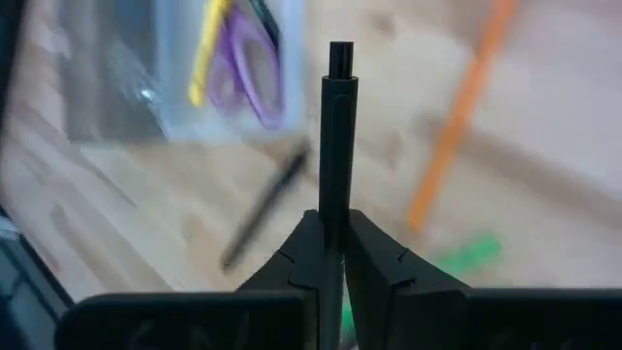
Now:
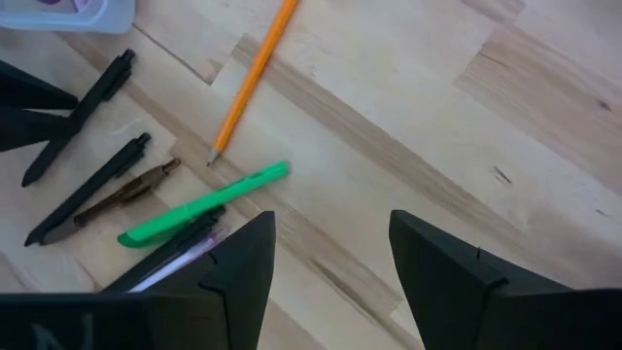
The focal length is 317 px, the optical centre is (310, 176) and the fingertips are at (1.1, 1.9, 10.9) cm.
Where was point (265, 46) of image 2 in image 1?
[452, 117]
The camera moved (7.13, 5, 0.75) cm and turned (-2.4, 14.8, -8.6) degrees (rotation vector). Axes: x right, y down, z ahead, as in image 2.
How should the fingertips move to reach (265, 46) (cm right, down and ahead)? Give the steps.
Same point in image 1: (452, 117)
Lens distortion: small
With the camera's turn undone = (452, 117) rotated by (2.4, -14.8, 8.6) degrees = (370, 123)
Disparity in x = 370 − 265 = 105 px
Pixels from centre = 370 − 310 = 60 px
Depth = (focal length × move right − pixels from centre × move ahead) / disparity = (317 × 7.13 − 60 × 0.75) / 105 = (2260.21 − 45) / 105 = 2215.21 / 105 = 21.1 cm
Right of the camera = (x − centre x) × depth / focal length = (265 − 310) × 21.1 / 317 = -3.0 cm
Down from the camera = (y − centre y) × depth / focal length = (46 − 176) × 21.1 / 317 = -8.7 cm
Offset = (right, down, depth) − fingertips = (-3.0, -8.7, 21.1) − (1.1, 1.9, 10.9) = (-4.1, -10.6, 10.2) cm
If I closed now, would that point be between the fingertips? no
